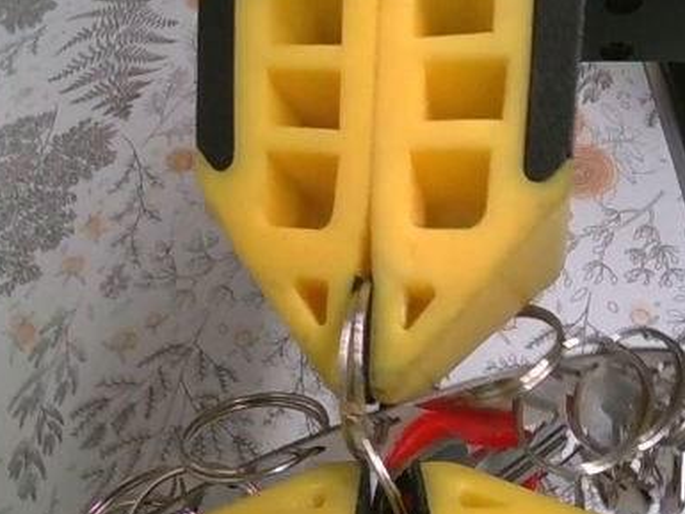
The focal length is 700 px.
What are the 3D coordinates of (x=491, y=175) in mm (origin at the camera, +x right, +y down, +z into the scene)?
(18, -10, 85)

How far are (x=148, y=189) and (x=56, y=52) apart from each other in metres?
0.18

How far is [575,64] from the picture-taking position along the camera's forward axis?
3.19 inches

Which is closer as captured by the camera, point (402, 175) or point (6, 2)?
point (402, 175)

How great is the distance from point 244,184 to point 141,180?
1.235 ft

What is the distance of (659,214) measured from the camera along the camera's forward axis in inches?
14.28

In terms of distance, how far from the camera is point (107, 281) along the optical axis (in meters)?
0.41

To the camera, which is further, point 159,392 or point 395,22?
point 159,392

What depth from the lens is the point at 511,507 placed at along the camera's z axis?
0.08 m

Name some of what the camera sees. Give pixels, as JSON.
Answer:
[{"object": "thin silver wire ring", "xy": [353, 369]}]

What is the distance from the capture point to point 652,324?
0.33 m

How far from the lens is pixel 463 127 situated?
8.6 cm

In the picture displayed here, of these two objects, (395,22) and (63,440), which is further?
(63,440)

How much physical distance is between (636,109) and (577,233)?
10.0 centimetres

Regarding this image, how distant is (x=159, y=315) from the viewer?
390mm

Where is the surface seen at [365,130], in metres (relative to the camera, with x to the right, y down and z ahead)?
(0.003, -0.016, 0.089)

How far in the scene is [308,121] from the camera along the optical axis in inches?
3.95

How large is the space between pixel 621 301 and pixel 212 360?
21.1cm
